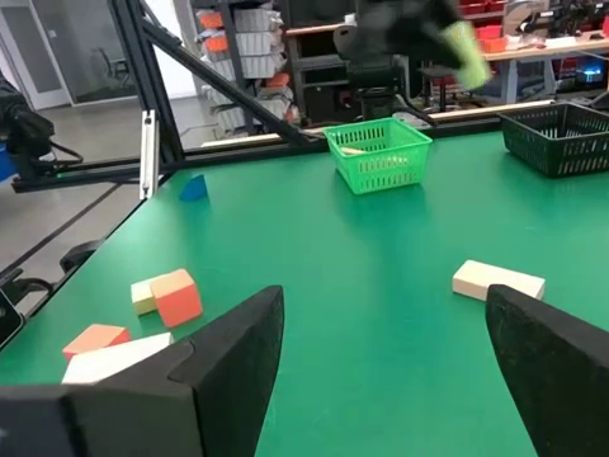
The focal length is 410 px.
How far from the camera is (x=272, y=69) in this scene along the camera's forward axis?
235.0cm

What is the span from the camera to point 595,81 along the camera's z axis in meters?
3.18

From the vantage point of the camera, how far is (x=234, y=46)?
7.326ft

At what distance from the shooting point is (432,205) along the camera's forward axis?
1.486ft

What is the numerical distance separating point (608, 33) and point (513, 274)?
94.69 inches

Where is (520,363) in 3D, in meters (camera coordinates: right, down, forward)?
(0.047, 0.029, 0.085)

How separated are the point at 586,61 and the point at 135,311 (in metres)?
3.98

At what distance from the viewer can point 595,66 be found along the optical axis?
10.287 ft

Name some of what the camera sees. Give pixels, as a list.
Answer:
- tan bar (355, 147)

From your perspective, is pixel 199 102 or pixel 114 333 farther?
pixel 199 102

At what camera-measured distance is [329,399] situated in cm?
24.5

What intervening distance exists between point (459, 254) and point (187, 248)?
0.905ft

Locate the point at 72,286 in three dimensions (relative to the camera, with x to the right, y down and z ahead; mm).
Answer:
(-217, 55, 410)

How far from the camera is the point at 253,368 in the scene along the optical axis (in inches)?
3.24

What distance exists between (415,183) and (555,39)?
226.8cm

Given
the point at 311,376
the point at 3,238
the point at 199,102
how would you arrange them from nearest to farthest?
the point at 311,376 → the point at 3,238 → the point at 199,102

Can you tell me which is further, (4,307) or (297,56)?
(297,56)

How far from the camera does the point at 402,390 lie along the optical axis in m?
0.24
